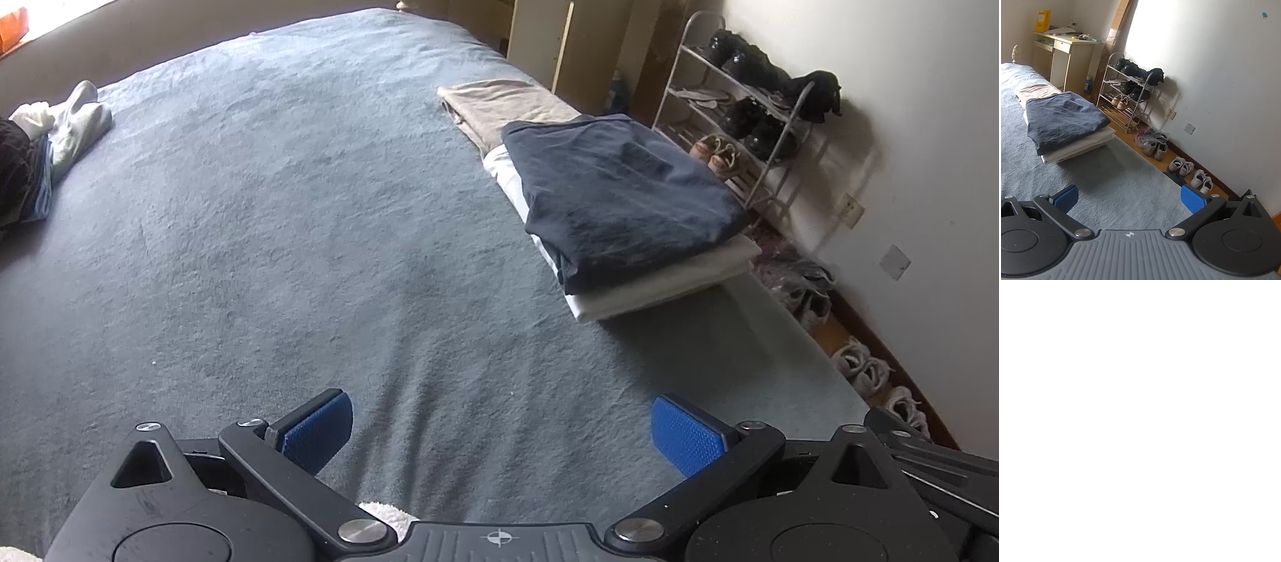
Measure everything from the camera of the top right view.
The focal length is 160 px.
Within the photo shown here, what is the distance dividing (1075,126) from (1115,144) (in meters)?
0.19

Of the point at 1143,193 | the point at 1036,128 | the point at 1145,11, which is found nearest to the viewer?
the point at 1036,128

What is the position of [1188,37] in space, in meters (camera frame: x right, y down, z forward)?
(0.391, -0.822, 1.067)

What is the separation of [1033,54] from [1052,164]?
5.660 ft

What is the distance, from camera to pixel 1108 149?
1.903 ft

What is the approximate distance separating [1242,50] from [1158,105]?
90.2cm

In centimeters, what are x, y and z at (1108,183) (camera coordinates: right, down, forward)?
(-9.8, 13.2, 47.2)

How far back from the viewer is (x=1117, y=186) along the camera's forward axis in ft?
1.57

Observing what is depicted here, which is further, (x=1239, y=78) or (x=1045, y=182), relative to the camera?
(x=1239, y=78)

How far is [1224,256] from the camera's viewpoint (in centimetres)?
4.0

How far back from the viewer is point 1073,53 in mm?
1160

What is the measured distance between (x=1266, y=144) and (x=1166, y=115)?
95.3cm

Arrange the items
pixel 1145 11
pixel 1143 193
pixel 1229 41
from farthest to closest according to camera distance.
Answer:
pixel 1145 11 → pixel 1229 41 → pixel 1143 193

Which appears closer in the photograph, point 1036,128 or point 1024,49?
point 1036,128

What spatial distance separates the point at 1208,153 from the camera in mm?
1397

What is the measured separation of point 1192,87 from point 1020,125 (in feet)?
3.97

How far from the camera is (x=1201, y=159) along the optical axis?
1.46m

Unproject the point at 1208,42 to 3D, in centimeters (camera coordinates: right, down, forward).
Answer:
(53.5, -75.9, 101.0)

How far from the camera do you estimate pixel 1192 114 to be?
1.33 m

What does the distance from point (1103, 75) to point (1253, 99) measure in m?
1.35

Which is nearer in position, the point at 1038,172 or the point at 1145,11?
the point at 1038,172

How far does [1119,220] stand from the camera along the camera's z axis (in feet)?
1.30

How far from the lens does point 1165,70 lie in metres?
1.28
